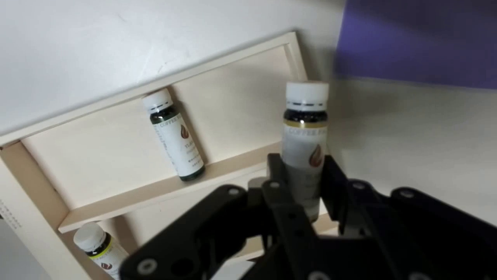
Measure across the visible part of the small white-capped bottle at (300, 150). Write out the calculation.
Physical size ~ 2.7 cm
Edges: (281, 149), (328, 153)
Size in pixels = sqrt((328 - 281)**2 + (153 - 149)**2) = 47 px
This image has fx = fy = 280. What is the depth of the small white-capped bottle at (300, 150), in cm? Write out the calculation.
Depth = focal length * physical size / size in pixels = 280 * 2.7 / 47 = 16.1 cm
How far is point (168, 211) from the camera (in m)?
0.282
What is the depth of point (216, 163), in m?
0.261
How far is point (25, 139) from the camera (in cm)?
24.7
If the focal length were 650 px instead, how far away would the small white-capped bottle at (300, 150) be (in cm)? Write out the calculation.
Depth = focal length * physical size / size in pixels = 650 * 2.7 / 47 = 37.3 cm
